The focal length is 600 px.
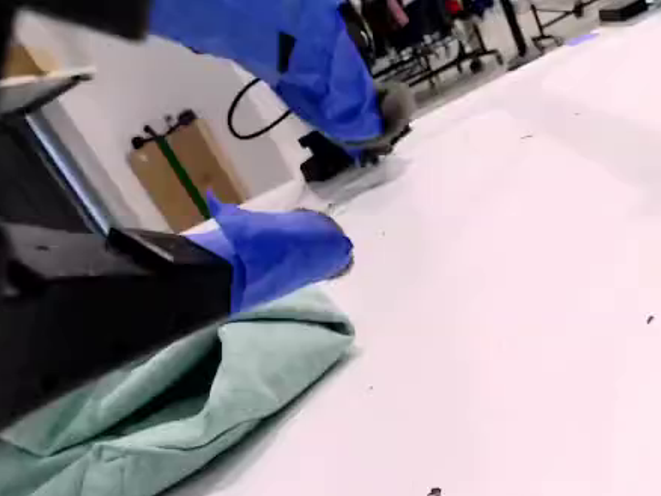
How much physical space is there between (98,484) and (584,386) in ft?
0.405

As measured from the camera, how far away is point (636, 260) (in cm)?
14.4

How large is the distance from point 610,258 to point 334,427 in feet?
0.275

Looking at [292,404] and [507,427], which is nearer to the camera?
[507,427]

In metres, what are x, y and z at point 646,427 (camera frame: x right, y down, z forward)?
(0.055, 0.031, 0.097)

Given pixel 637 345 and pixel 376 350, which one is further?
pixel 376 350

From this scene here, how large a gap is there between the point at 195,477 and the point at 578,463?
10.3 centimetres

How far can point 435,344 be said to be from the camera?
0.157 meters

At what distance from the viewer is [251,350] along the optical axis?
6.47 inches

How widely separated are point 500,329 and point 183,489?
93 millimetres

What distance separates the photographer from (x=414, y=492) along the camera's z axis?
0.114m

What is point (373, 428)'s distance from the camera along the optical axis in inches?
5.47

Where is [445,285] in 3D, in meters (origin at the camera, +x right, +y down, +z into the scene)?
(0.037, 0.012, 0.185)

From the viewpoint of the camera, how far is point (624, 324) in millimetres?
125

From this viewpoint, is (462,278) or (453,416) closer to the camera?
(453,416)

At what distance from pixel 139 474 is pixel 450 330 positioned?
9.0cm

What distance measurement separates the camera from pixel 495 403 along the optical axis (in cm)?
12.4

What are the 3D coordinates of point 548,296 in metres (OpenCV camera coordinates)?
(0.057, 0.013, 0.150)

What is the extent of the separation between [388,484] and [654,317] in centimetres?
6.7

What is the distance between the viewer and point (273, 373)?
16.4 centimetres

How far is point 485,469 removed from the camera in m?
0.109
